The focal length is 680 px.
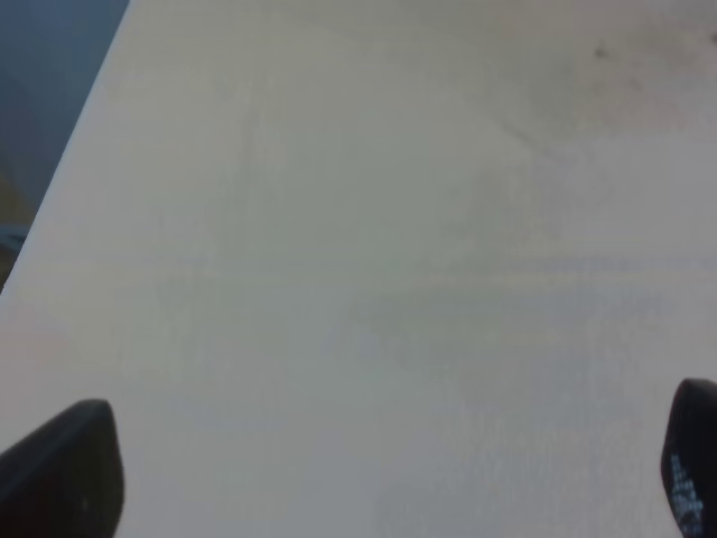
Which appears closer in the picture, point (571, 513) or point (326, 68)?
point (571, 513)

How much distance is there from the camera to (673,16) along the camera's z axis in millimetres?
503

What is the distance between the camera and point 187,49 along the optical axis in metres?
0.510

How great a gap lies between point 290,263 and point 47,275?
145 millimetres

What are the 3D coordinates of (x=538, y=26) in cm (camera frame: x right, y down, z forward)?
(13.3, -17.5, 50.5)

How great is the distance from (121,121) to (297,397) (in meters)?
0.242

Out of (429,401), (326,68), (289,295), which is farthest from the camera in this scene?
(326,68)

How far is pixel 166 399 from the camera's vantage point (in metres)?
0.366

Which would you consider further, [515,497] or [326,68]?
[326,68]

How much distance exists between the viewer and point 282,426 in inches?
14.00

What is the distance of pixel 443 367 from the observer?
369 millimetres

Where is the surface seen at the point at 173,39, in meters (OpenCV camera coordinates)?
(-0.138, -0.170, 0.517)

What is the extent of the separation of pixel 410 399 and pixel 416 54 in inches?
10.32

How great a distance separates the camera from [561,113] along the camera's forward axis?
0.460 metres

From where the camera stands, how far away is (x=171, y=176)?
0.447 metres

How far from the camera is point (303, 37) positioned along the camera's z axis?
511mm

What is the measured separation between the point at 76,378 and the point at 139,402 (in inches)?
1.56

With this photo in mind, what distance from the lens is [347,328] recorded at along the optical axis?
1.257 ft

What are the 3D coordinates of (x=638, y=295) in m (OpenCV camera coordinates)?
(0.158, 0.017, 0.386)

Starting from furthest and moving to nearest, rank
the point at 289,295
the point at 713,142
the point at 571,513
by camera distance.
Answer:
1. the point at 713,142
2. the point at 289,295
3. the point at 571,513

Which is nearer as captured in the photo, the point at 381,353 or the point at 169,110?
the point at 381,353

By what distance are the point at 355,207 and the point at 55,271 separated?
0.185m

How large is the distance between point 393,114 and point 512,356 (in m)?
0.190
